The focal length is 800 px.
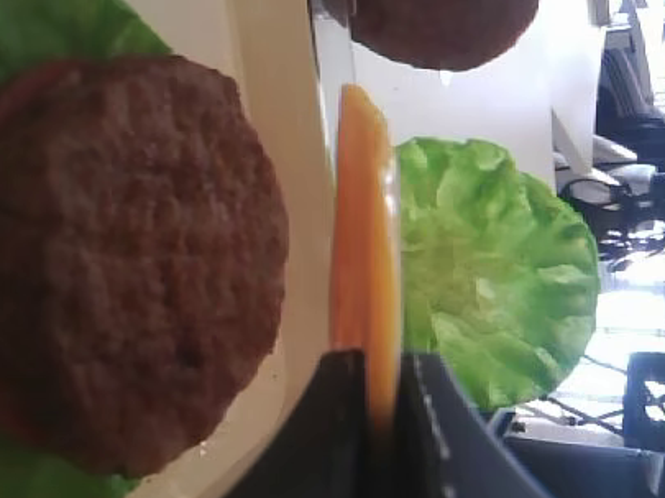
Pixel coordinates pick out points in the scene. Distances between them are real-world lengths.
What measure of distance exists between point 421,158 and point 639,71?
175.1 cm

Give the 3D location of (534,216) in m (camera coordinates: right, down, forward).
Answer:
(0.079, -0.013, 0.311)

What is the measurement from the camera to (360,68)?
36.4 centimetres

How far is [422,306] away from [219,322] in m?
0.158

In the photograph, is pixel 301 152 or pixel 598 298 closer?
pixel 301 152

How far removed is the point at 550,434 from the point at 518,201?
0.903 ft

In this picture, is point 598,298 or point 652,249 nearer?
point 598,298

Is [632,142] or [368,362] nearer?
[368,362]

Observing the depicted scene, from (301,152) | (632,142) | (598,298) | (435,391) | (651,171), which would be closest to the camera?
(435,391)

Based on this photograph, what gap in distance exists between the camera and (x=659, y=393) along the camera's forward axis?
348.8cm

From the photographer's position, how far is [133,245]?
171 millimetres

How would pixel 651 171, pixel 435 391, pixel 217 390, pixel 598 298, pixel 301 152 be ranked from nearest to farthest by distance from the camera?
1. pixel 435 391
2. pixel 217 390
3. pixel 301 152
4. pixel 598 298
5. pixel 651 171

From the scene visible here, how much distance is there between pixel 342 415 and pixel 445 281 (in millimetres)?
240

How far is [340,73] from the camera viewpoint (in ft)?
0.938

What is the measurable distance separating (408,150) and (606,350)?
13.506 feet

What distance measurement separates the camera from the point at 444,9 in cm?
29.6

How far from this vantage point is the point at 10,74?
0.168 metres

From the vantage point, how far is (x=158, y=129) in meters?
0.175

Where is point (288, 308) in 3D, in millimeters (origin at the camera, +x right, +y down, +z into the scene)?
(-16, 22, 300)

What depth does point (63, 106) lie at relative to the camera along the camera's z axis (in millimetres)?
158

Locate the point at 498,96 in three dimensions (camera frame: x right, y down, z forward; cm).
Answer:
(11.8, -10.9, 56.5)

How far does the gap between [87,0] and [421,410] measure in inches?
5.16

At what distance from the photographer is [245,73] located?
0.913 feet
